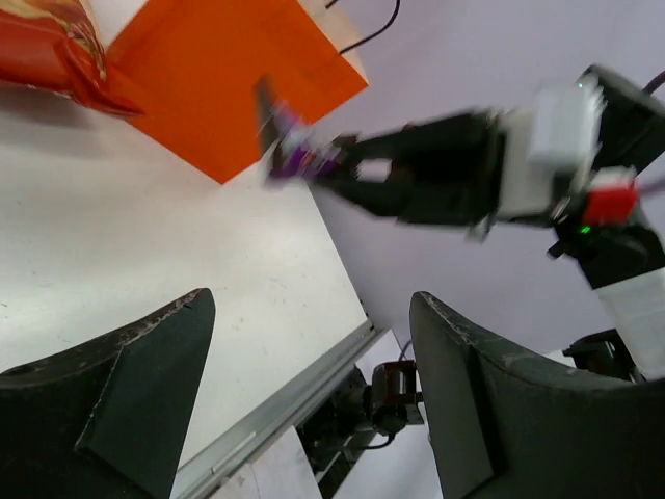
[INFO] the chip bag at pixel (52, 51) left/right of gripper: left
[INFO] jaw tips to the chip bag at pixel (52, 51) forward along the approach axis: 26.9 cm
